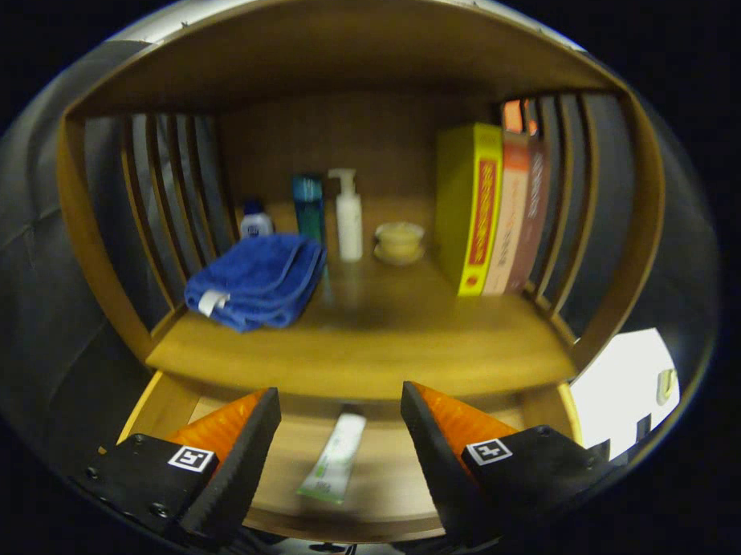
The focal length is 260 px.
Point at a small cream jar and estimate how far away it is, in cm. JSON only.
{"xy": [399, 241], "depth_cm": 42.0}
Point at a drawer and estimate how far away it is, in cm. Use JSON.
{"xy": [380, 477], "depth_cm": 23.9}
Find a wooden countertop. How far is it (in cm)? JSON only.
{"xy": [364, 349], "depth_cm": 28.8}
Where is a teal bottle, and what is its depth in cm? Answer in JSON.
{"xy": [308, 206], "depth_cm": 42.2}
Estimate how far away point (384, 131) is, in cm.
37.8
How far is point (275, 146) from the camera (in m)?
0.416
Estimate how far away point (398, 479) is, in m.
0.234
